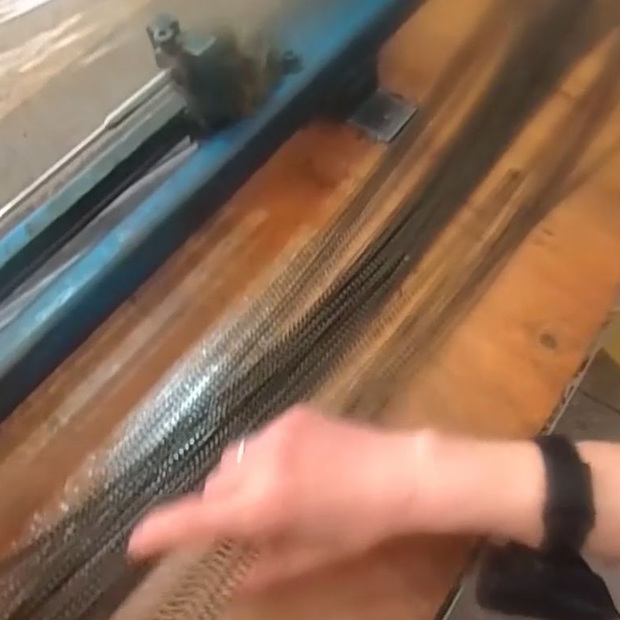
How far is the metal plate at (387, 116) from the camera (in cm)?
53.9
